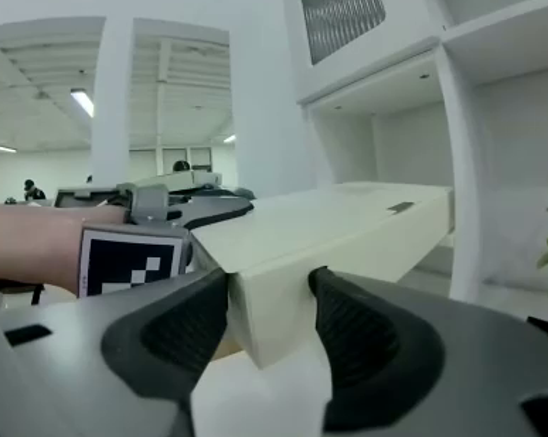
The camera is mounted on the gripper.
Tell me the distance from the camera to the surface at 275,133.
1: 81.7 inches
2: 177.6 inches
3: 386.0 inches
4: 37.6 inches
4
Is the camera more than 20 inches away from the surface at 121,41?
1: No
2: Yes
2
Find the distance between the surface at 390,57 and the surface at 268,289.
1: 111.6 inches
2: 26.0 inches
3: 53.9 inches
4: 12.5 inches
4
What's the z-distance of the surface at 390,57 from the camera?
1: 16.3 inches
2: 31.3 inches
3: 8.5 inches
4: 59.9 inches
3
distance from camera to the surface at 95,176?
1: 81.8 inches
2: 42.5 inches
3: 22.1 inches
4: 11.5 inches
2
